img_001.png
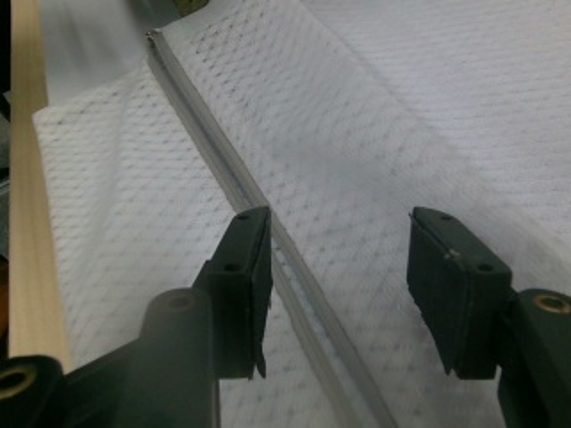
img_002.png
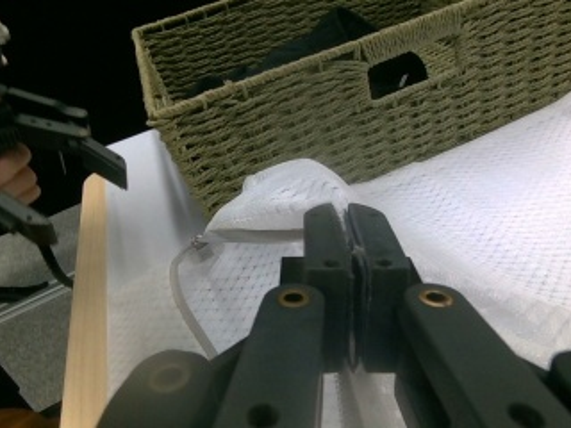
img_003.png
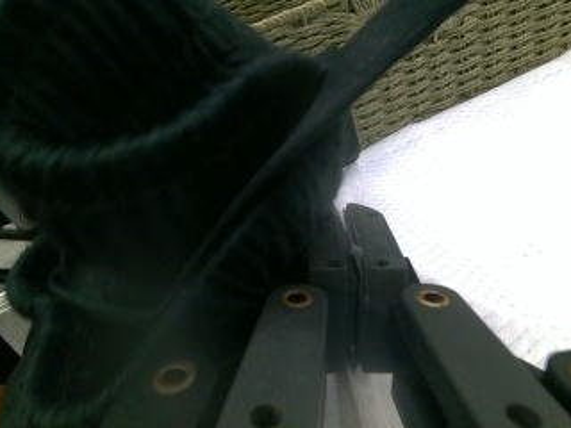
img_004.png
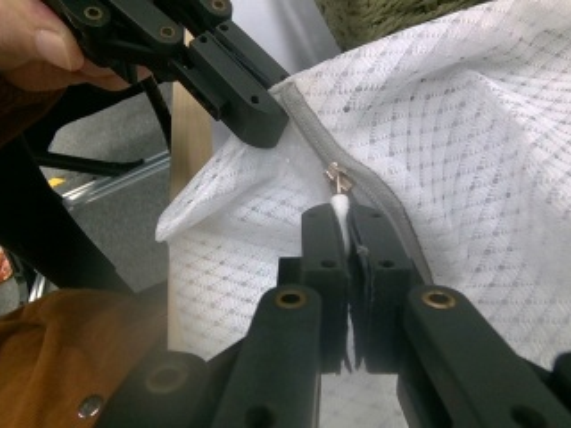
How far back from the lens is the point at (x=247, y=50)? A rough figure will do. About 139 millimeters from the camera.
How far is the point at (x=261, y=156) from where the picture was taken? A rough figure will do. Looks like 152 millimeters.
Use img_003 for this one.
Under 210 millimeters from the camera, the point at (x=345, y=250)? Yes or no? Yes
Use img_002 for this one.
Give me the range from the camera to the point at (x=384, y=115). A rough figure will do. The point at (x=384, y=115) sits about 299 millimeters away.
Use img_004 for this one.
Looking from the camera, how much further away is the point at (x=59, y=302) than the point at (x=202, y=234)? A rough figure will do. 200 millimeters farther.
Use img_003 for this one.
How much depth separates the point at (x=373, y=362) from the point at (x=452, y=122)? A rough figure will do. Roughly 225 millimeters farther from the camera.
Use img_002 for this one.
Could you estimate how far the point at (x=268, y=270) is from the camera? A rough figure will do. 287 millimeters or so.
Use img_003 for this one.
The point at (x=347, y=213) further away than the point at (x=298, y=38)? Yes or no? No
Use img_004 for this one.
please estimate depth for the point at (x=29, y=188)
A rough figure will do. Depth: 354 millimeters.
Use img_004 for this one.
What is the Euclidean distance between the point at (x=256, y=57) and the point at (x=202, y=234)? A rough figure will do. I get 76 millimeters.
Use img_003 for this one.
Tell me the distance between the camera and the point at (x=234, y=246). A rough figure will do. About 79 millimeters.
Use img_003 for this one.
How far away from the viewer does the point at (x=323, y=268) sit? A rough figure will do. Approximately 79 millimeters.
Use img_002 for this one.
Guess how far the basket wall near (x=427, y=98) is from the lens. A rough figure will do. Depth: 305 millimeters.
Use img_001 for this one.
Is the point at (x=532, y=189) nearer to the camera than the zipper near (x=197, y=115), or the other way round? I'd say the point at (x=532, y=189).
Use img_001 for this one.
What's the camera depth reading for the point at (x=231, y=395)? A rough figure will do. Estimated at 113 millimeters.
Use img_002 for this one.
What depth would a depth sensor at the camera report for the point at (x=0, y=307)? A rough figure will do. Its depth is about 1340 millimeters.
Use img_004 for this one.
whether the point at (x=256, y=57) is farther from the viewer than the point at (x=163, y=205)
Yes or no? No
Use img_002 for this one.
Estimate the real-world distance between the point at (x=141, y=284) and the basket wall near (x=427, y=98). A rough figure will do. 271 millimeters
